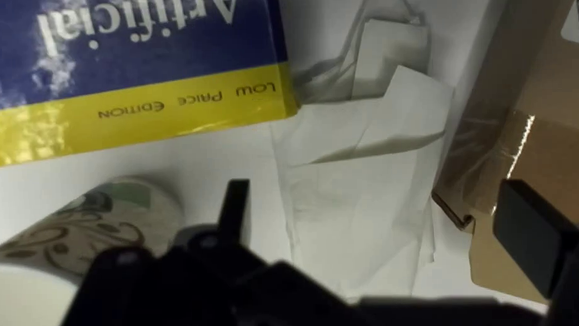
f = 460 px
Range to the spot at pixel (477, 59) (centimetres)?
23.9
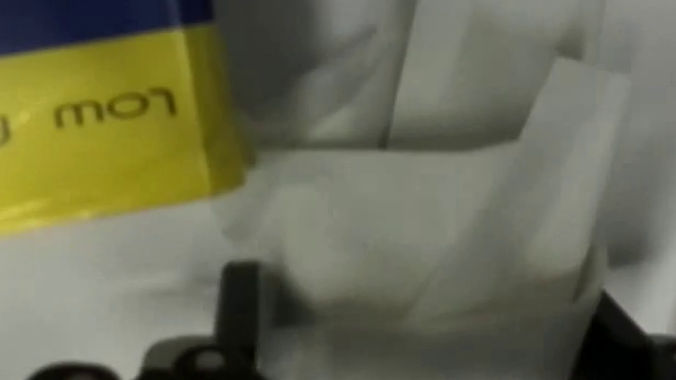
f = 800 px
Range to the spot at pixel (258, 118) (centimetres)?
15.5
